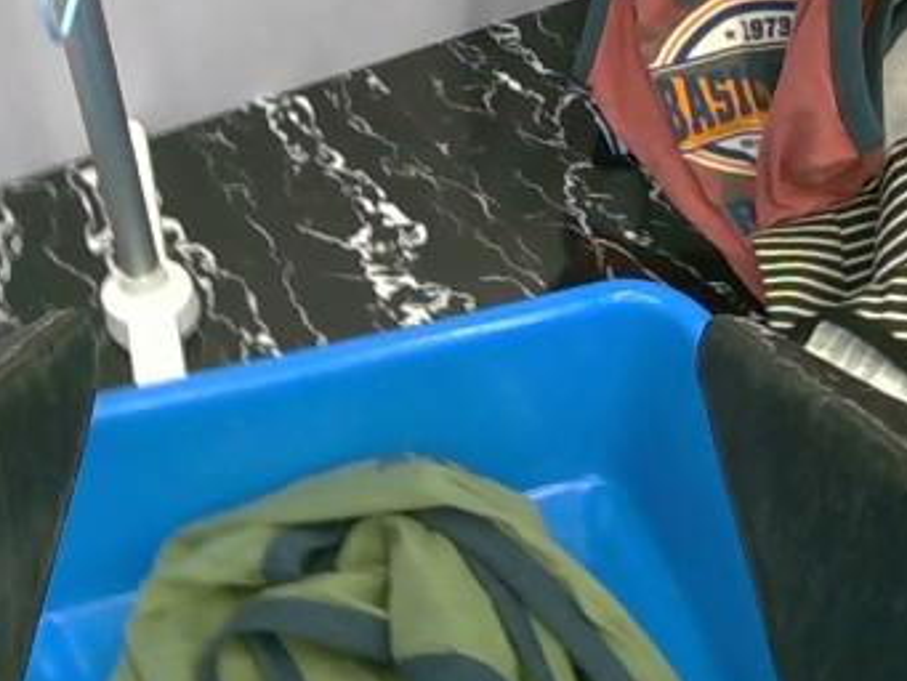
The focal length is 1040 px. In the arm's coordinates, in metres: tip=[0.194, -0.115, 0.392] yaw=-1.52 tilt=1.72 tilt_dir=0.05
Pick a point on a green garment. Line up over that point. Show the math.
Green garment: at (371, 655)
Going straight down, the gripper lands: below the image
Error right in the image ≈ -0.028 m
Error up in the image ≈ 0.108 m
Image right, in the arm's axes = (cos(yaw), sin(yaw)) = (cos(-1.52), sin(-1.52)) = (0.051, -0.999)
Image up, in the arm's axes = (-sin(yaw), cos(yaw)) = (0.999, 0.051)
Move = error right · image right + error up · image up = -0.028 · (0.051, -0.999) + 0.108 · (0.999, 0.051) = (0.106, 0.033) m
Target = tip + move = (0.194, -0.115) + (0.106, 0.033) = (0.300, -0.082) m
Length of the move = √(0.106² + 0.033²) = 0.111 m
Lined up before the move (within 0.02 m)? 0.111 ≥ 0.02, so no
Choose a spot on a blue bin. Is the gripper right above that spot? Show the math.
Blue bin: at (565, 397)
Going straight down, the gripper lands: below the image
Error right in the image ≈ 0.067 m
Error up in the image ≈ 0.241 m
Image right, in the arm's axes = (cos(yaw), sin(yaw)) = (cos(-1.52), sin(-1.52)) = (0.051, -0.999)
Image up, in the arm's axes = (-sin(yaw), cos(yaw)) = (0.999, 0.051)
Move = error right · image right + error up · image up = 0.067 · (0.051, -0.999) + 0.241 · (0.999, 0.051) = (0.244, -0.055) m
Target = tip + move = (0.194, -0.115) + (0.244, -0.055) = (0.438, -0.170) m
Length of the move = √(0.244² + (-0.055)²) = 0.250 m
Lined up (within 0.02 m)? 0.250 ≥ 0.02, so no
